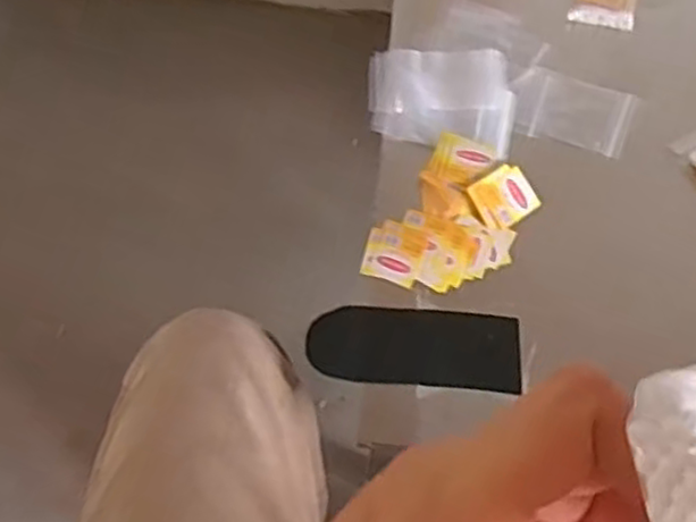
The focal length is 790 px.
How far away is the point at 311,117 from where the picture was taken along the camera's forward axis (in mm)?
1328

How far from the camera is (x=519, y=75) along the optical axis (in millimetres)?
714

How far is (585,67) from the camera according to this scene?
728mm

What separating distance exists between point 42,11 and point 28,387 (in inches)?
33.42

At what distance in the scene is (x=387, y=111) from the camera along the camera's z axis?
0.70m

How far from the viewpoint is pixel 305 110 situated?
1.33 metres

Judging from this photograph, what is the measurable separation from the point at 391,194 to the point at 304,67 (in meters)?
0.67

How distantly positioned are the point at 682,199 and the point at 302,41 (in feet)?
2.49

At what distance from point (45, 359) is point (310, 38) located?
661 mm

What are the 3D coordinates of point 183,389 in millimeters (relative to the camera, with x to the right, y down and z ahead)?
(-121, 95, 582)

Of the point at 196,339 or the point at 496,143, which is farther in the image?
the point at 496,143

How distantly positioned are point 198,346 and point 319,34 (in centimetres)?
80.9

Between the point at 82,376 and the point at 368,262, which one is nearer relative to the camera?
the point at 368,262

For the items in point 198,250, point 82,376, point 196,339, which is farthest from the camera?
point 198,250

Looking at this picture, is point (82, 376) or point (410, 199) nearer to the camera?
point (410, 199)

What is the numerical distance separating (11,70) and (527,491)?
69.33 inches

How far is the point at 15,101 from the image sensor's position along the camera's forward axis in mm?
1735

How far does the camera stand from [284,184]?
53.35 inches

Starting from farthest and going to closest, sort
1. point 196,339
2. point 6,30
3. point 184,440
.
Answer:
point 6,30, point 196,339, point 184,440

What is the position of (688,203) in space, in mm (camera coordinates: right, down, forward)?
(302, -51, 707)

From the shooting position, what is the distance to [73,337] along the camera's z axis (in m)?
1.24

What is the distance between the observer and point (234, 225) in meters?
1.41

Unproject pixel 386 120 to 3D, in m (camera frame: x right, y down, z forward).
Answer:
(0.034, -0.123, 0.697)
